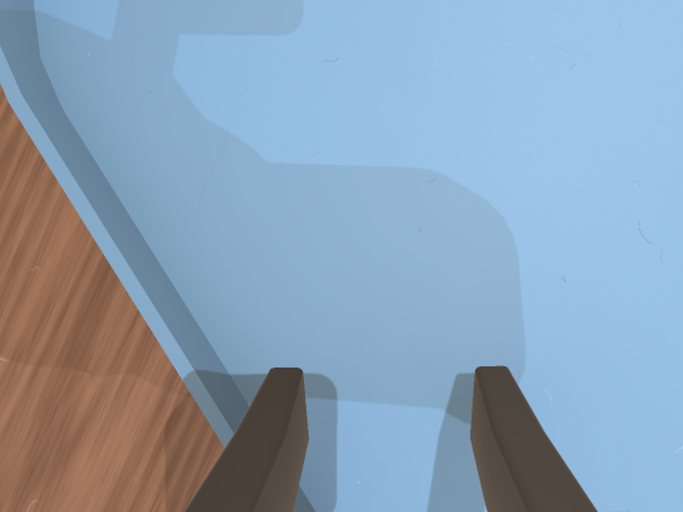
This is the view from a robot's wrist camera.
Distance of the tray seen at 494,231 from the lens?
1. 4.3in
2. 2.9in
1. 4.3in
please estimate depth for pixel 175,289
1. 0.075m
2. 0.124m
2. 0.124m
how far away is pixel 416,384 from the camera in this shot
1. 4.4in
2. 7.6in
1. 4.4in
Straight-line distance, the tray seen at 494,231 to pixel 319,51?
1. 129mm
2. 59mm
2. 59mm
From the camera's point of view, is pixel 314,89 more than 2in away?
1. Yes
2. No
1. Yes
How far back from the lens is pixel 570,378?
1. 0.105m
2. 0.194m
1. 0.105m
